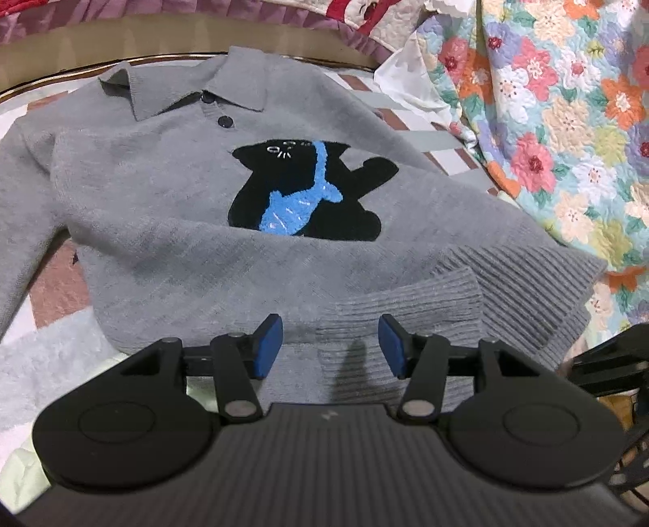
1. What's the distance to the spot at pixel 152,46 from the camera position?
0.35 meters
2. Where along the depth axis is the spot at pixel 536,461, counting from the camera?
0.04 meters
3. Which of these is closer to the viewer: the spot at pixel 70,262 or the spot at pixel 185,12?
the spot at pixel 70,262
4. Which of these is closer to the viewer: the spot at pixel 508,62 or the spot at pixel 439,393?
the spot at pixel 439,393
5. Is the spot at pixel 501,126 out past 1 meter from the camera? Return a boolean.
false
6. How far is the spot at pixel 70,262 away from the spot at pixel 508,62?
0.93 meters
